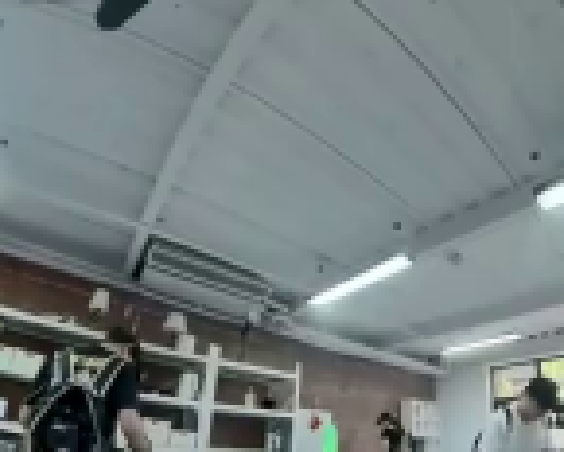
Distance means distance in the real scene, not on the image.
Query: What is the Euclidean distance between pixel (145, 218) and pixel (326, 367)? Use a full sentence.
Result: distance from pixel (145, 218) to pixel (326, 367) is roughly 3.35 m
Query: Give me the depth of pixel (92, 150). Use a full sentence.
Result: Pixel (92, 150) lies at roughly 2.41 m from the camera.
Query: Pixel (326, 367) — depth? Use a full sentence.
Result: The distance between the camera and pixel (326, 367) comes out to 4.48 m.
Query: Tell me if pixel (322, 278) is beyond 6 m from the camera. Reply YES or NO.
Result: NO.
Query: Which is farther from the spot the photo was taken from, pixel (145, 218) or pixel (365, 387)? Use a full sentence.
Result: Of pixel (145, 218) and pixel (365, 387), the one farther from the camera is pixel (365, 387).
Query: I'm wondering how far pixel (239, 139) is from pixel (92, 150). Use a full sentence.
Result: The actual distance between pixel (92, 150) and pixel (239, 139) is close to 1.15 m.
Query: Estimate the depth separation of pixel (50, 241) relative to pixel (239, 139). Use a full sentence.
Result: The extra depth of pixel (50, 241) over pixel (239, 139) is 1.23 m.
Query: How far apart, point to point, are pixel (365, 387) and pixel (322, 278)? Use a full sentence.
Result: A straight line from pixel (365, 387) to pixel (322, 278) would be 2.43 m long.
